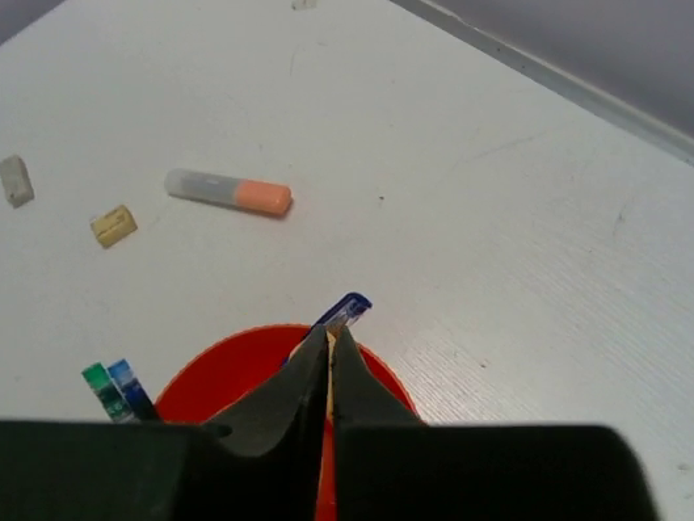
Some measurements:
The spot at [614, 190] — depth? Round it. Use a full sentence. By my estimate, the spot at [614, 190] is 37 centimeters from the camera.
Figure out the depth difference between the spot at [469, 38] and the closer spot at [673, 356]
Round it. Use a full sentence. The spot at [469, 38] is farther from the camera than the spot at [673, 356] by 17 centimeters.
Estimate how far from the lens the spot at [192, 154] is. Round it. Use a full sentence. Measured from the camera, the spot at [192, 154] is 47 centimeters away.
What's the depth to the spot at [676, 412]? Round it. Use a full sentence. The spot at [676, 412] is at a depth of 29 centimeters.
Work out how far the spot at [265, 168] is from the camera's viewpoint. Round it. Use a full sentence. Looking through the camera, the spot at [265, 168] is about 45 centimeters away.
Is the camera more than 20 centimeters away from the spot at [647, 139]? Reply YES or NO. YES
